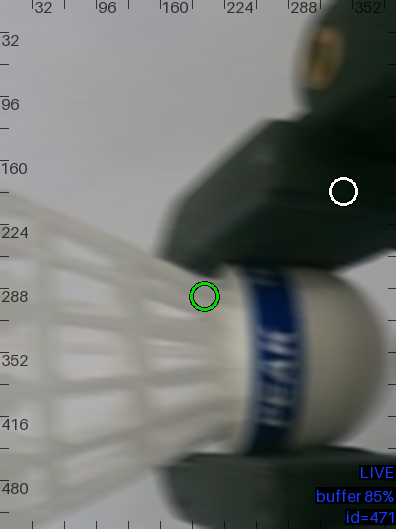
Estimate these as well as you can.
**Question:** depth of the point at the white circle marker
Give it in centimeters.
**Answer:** 8.5 cm

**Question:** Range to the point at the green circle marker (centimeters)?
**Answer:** 9.3 cm

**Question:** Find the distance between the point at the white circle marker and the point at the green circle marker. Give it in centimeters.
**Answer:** 2.3 cm

